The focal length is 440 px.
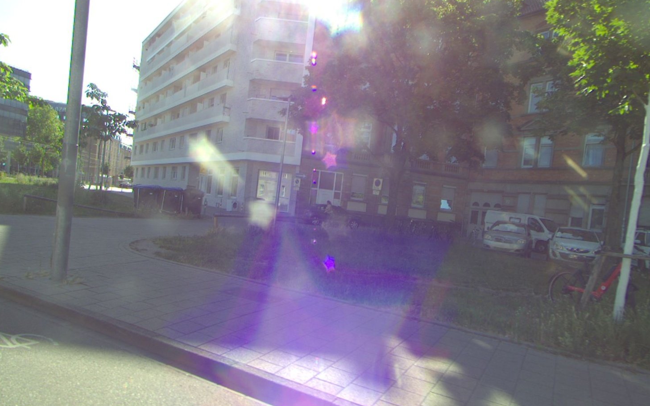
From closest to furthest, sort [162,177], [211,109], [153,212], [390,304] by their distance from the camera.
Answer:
[390,304]
[153,212]
[211,109]
[162,177]

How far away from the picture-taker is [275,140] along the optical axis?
37.7 metres

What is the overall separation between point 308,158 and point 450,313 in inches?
1051

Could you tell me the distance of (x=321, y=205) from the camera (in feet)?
108

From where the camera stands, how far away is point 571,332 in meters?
5.52

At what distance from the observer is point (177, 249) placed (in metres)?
9.78

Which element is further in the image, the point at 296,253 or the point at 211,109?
the point at 211,109

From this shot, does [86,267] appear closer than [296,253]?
Yes

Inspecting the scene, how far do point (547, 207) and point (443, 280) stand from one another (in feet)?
77.2

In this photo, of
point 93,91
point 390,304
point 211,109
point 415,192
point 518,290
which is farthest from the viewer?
point 211,109

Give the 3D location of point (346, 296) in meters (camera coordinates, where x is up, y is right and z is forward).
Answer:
(-1.36, 0.33, 6.63)

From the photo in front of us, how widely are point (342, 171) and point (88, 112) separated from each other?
17.2 meters

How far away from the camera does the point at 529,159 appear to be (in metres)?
31.2

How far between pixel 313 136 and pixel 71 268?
1538 cm

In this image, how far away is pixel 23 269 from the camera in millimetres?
6508

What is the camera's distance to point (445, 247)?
18222mm

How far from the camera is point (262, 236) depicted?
46.3 feet

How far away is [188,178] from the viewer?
44.2 meters

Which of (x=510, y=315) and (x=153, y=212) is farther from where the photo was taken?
(x=153, y=212)

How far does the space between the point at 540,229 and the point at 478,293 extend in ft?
65.3

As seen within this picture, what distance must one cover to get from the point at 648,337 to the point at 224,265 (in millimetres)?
6458

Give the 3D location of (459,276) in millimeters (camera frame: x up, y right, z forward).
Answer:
(-1660, 3130, 10331)

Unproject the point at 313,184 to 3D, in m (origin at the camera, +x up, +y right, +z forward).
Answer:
(1.27, -0.85, 32.89)
